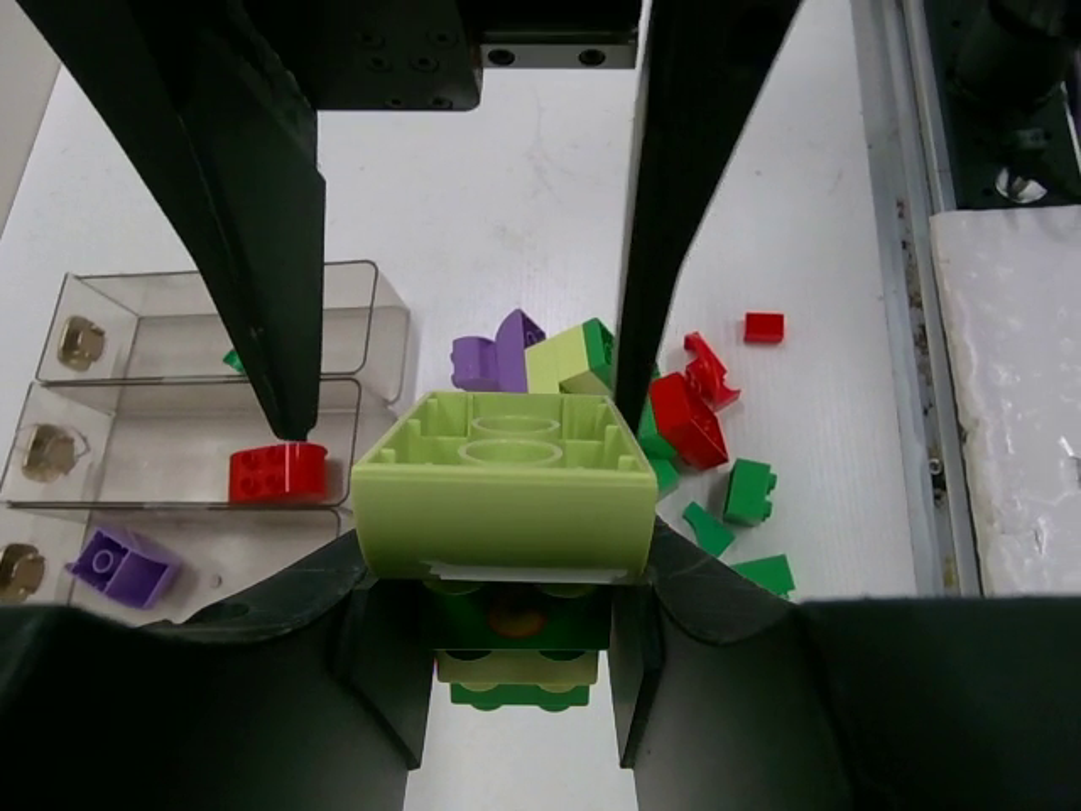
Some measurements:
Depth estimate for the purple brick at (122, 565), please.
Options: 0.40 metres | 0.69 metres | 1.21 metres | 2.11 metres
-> 0.40 metres
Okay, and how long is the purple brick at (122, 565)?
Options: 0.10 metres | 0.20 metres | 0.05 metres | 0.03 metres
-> 0.05 metres
